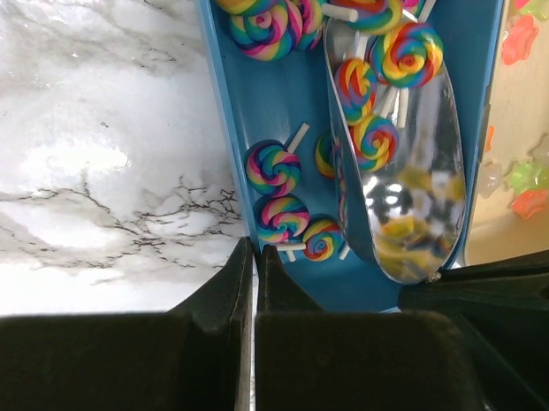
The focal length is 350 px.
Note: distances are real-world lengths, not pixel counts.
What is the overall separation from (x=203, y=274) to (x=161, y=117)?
87mm

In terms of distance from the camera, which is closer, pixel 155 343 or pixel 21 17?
pixel 155 343

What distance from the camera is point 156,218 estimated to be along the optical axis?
0.169 metres

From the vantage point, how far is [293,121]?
0.531ft

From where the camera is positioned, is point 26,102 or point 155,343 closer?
point 155,343

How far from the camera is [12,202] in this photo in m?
0.149

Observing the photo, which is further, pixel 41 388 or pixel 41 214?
pixel 41 214

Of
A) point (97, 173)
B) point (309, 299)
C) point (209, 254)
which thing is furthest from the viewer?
point (209, 254)

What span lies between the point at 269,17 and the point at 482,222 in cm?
18.3

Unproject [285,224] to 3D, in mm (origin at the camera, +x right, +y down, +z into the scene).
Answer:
(5, 9, 174)

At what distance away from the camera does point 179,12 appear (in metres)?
0.133

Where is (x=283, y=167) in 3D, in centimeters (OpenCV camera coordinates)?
(0.4, -1.8, 16.1)

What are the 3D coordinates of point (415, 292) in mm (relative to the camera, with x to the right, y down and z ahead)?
(64, 39, 155)

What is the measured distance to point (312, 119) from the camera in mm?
164

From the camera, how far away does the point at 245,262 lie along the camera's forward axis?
0.389 feet

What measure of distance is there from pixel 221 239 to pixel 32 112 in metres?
0.099

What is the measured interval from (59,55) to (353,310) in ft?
0.570

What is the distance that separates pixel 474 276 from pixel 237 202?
0.110 metres

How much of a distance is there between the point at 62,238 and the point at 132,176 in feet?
0.149

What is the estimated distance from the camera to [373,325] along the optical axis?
0.108ft

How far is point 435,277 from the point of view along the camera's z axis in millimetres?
151

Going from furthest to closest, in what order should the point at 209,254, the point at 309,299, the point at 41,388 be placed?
the point at 209,254
the point at 309,299
the point at 41,388

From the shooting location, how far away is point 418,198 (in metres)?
0.155
